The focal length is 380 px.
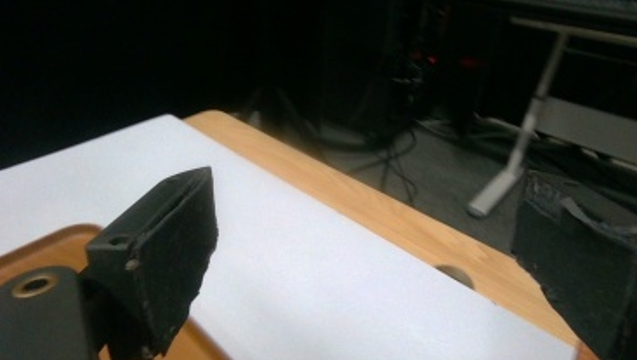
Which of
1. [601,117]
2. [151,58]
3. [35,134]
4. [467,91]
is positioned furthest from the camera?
[467,91]

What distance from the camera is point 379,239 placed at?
44.7 cm

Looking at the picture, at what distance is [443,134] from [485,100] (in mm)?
308

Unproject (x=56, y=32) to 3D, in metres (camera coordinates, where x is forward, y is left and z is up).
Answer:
(0.992, 0.690, 0.389)

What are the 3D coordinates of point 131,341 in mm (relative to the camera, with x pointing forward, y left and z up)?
(68, 33, -29)

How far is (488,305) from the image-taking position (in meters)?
0.375

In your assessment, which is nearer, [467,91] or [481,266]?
[481,266]

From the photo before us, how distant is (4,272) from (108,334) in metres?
0.426

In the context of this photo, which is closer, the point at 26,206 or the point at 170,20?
the point at 26,206

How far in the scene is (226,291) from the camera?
1.241 ft

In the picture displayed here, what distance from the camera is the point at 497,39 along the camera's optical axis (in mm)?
1427

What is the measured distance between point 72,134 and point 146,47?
1.161 feet

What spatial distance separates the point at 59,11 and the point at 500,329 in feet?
3.940

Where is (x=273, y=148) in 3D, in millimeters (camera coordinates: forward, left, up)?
(646, 76, 54)

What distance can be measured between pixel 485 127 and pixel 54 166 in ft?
6.796

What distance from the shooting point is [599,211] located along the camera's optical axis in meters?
0.067

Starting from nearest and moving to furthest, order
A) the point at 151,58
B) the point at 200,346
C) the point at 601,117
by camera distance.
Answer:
the point at 200,346 → the point at 151,58 → the point at 601,117

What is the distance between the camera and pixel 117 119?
1.226 meters

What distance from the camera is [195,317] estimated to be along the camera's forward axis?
353 millimetres

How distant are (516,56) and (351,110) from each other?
2.908 feet

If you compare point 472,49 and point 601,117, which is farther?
point 472,49

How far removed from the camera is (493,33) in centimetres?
143.9

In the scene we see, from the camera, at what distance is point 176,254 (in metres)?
0.075
